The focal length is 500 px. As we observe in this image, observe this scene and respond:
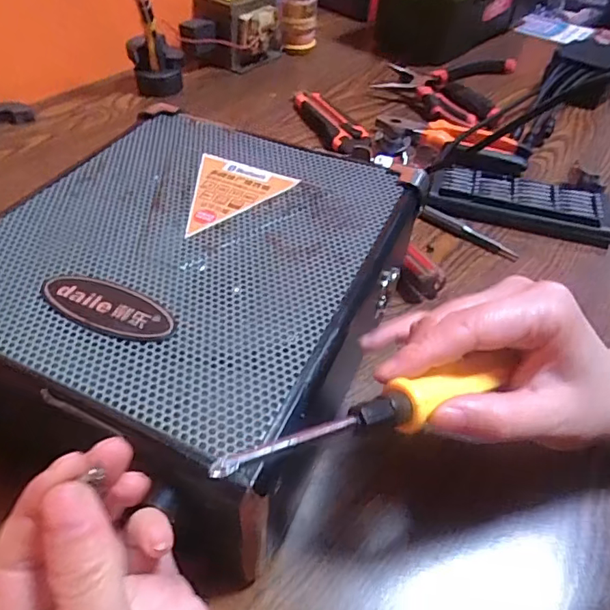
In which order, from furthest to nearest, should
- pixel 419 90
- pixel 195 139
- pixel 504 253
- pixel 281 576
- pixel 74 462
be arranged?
pixel 419 90, pixel 504 253, pixel 195 139, pixel 281 576, pixel 74 462

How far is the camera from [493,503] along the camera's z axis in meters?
0.286

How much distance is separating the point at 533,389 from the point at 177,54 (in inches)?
22.80

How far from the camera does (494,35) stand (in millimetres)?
753

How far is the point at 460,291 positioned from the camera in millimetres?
397

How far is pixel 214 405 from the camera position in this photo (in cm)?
20.2

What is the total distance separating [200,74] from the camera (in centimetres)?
62.1

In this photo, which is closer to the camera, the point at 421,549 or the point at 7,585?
the point at 7,585

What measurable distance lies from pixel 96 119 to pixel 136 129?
0.238 meters

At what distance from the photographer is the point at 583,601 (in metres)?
0.252

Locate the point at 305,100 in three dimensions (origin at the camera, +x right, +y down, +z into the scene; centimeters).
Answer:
(0.0, -23.8, 58.4)

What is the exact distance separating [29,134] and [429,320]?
0.491m

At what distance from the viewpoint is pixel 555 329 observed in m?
0.204

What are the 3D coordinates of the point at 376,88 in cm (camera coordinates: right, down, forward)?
(8.7, -26.7, 62.2)

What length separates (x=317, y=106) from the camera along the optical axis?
1.910 feet

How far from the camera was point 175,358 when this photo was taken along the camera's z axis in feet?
0.713

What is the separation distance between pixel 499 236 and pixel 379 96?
0.888ft

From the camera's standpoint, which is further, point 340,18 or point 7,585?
point 340,18

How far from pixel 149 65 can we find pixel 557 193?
0.481m

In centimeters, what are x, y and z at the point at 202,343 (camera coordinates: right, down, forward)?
(-4.6, 1.7, 22.4)

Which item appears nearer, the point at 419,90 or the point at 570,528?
the point at 570,528

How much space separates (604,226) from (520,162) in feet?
0.357

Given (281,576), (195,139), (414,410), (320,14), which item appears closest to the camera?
(414,410)
